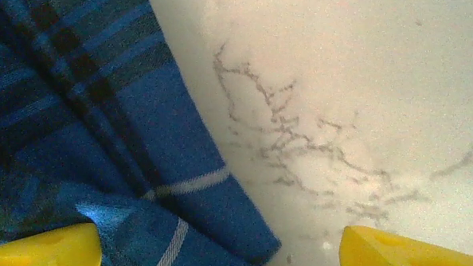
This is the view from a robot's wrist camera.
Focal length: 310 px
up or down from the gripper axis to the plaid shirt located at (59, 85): Up.
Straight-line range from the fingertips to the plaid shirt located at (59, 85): 73 mm.
